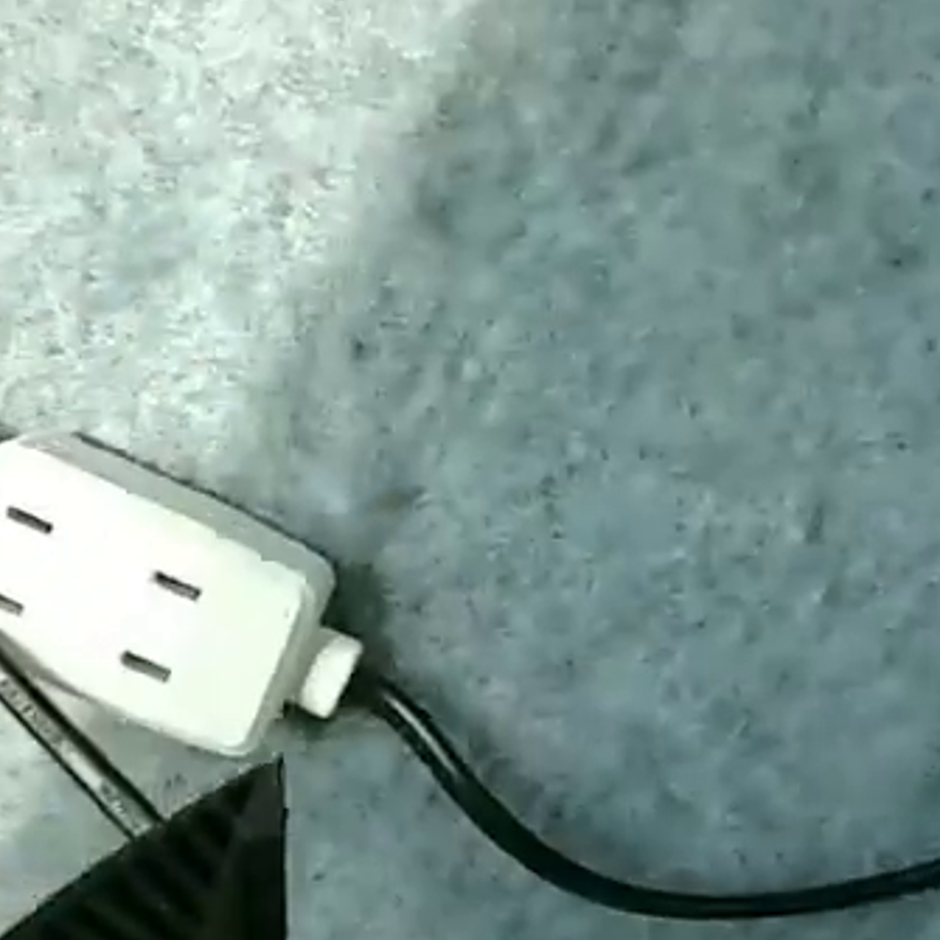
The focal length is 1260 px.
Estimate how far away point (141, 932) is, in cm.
10.5
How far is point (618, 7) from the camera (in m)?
0.168
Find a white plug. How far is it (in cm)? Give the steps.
Location: (155, 601)
Opposite edges: (105, 705), (200, 496)
Size in pixels = √((200 − 105)² + (705 − 496)²) = 230 px
Physical size ≈ 3.1 cm
Distance from the camera = focal length × physical size ÷ size in pixels = 1260 × 3.1 ÷ 230 = 17.0 cm
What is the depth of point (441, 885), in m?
0.189
